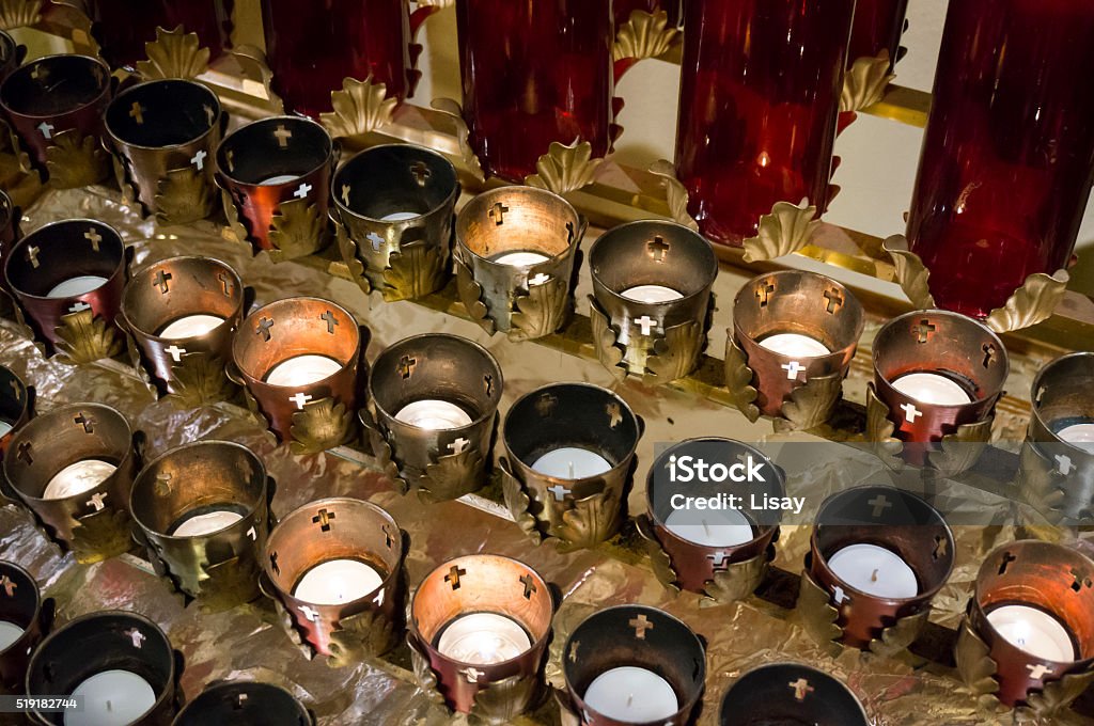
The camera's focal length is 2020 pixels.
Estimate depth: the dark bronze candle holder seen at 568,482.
31.4 in
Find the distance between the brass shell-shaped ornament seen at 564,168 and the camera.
34.7 in
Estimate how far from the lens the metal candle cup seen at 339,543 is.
34.0 in
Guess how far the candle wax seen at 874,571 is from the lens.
32.5 in
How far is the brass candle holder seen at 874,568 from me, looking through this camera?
32.5 in
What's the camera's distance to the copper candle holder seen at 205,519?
34.6 in
